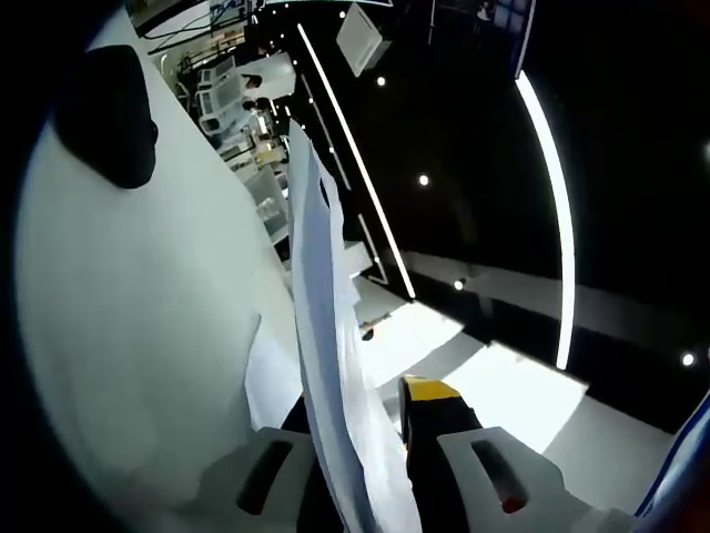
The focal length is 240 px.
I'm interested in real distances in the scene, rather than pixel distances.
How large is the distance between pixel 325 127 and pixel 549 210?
504.5 centimetres

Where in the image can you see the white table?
[144,290]

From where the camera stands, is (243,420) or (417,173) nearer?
(243,420)

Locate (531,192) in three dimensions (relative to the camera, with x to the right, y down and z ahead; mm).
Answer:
(1481, -702, 1774)

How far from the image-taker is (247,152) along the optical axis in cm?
310.2

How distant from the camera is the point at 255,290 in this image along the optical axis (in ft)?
1.059

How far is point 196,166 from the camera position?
0.738 ft

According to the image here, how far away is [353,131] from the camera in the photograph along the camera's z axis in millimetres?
3930

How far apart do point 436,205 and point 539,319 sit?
2.060 m

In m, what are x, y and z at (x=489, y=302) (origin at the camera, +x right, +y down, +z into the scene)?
(1.635, 0.508, 3.042)

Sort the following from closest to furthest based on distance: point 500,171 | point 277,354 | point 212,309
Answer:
point 212,309, point 277,354, point 500,171

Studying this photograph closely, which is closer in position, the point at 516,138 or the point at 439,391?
the point at 439,391

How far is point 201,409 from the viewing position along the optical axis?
7.3 centimetres

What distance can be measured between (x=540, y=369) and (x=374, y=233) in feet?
14.411

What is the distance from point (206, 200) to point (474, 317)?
3.878 m

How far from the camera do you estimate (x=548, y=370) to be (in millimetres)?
2146

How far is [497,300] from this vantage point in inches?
113.29

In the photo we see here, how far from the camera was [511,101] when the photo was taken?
1427 millimetres
